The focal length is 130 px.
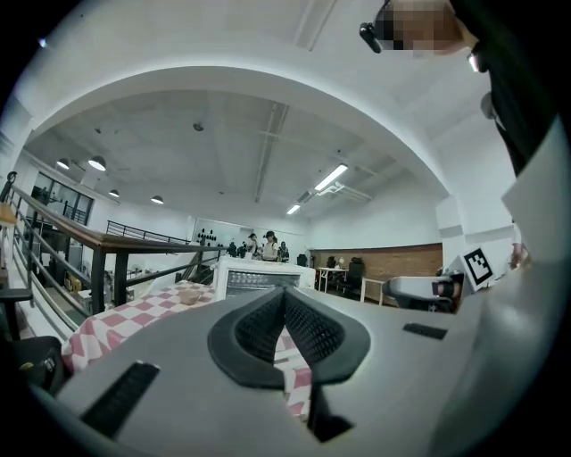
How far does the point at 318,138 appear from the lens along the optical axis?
100.45 inches

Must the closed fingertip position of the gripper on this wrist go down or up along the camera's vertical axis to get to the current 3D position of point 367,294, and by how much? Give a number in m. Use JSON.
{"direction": "down", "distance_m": 1.870}

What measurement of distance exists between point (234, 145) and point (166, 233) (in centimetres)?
519.1

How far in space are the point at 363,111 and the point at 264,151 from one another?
2.65m

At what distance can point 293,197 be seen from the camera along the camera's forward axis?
571.2 cm

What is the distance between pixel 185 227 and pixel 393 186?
307.66 inches

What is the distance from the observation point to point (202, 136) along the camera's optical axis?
8.870ft

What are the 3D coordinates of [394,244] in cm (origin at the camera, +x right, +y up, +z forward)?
(257.2, -46.4, 258.7)

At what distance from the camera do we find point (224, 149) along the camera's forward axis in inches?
126.70

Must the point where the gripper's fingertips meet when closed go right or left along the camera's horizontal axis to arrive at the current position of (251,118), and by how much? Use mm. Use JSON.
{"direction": "left", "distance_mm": 657}

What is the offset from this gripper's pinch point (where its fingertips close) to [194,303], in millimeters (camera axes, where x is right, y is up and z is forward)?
(-477, -365, 458)

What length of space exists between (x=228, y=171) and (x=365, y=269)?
17.301ft

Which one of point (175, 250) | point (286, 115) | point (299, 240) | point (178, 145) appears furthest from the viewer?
point (299, 240)

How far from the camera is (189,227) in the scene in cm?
551.5

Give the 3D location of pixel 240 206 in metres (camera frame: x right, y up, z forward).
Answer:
(-2.021, 0.822, 6.111)

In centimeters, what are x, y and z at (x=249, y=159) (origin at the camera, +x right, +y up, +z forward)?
(-98.5, 186.7, 359.8)

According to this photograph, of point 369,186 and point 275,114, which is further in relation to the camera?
point 369,186

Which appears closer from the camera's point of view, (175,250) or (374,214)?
(175,250)

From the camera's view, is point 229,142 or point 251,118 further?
point 229,142

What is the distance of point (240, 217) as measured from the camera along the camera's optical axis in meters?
6.07

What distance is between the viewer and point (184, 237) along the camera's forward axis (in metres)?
5.37

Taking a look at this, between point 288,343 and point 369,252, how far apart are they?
3772 mm

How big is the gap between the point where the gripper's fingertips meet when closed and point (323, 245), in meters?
5.73

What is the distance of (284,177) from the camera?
4267mm

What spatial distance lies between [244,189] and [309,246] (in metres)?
4.09

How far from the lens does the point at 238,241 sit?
6.28 metres

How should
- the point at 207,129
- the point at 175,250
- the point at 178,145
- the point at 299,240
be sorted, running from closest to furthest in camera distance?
the point at 175,250 → the point at 207,129 → the point at 178,145 → the point at 299,240
